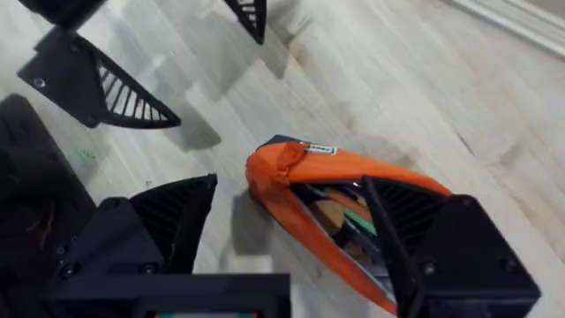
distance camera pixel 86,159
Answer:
It's 38 centimeters away.
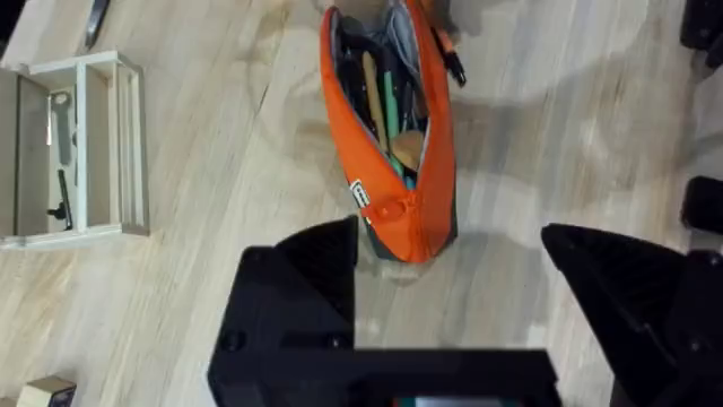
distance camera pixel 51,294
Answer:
It's 42 centimeters away.
